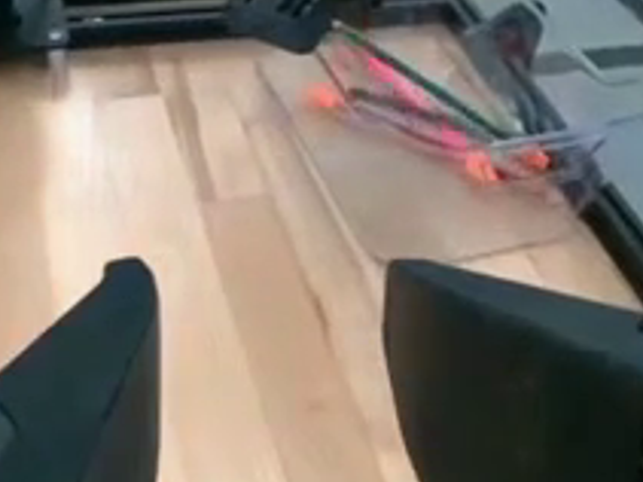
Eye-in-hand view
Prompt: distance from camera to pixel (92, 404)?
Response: Around 7.0 cm.

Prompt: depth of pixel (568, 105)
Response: Around 72.2 cm.

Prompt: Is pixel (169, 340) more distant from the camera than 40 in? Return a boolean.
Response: False

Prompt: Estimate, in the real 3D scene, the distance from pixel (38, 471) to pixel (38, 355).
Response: Around 1.8 cm.

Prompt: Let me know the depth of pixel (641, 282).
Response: Around 61.6 cm.

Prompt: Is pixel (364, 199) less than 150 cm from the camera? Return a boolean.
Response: True

